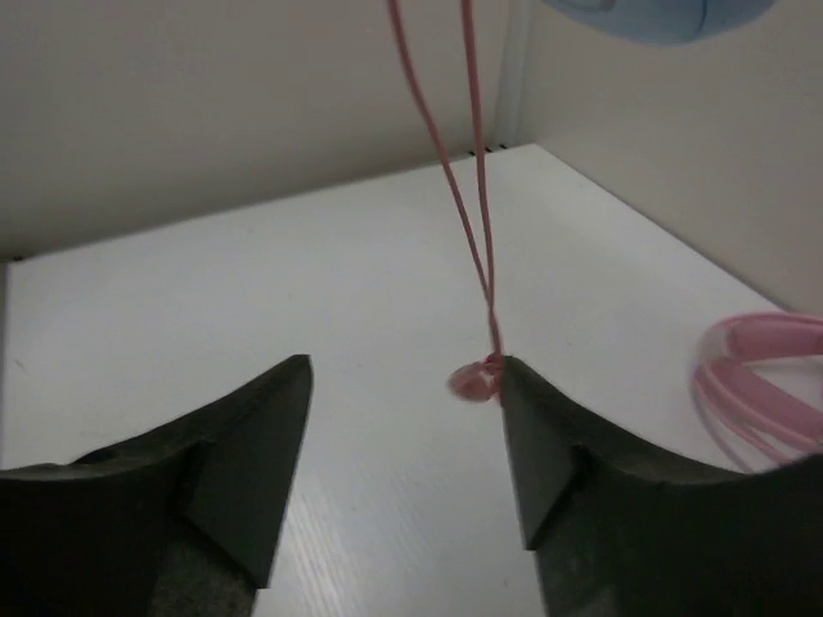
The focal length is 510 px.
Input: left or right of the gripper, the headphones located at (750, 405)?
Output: Right, that's it.
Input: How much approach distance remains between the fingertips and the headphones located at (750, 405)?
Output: The headphones located at (750, 405): 10.7 centimeters.
